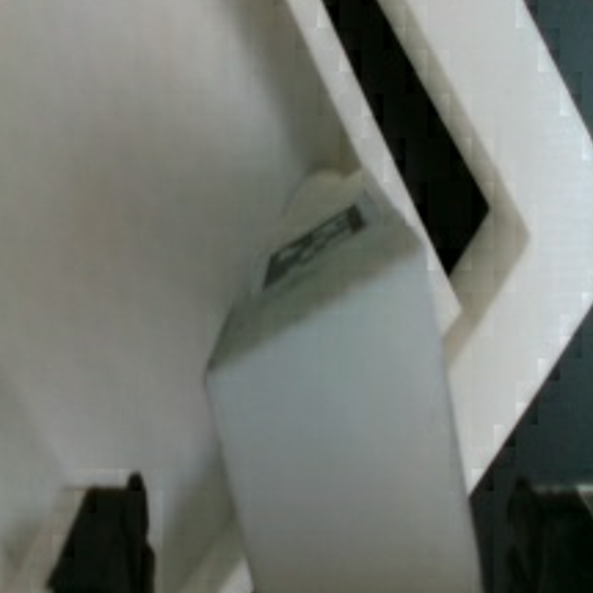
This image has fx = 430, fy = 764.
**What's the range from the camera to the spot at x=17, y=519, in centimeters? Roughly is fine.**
Approximately 16 cm.

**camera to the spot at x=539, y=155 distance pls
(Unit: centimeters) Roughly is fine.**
11 cm, roughly.

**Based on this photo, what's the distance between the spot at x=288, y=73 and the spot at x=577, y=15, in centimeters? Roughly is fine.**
My estimate is 9 cm.

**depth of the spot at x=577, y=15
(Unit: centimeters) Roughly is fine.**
Close to 13 cm.

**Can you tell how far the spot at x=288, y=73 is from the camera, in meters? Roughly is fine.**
0.14 m, roughly.

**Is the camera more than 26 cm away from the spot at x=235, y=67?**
Nope.

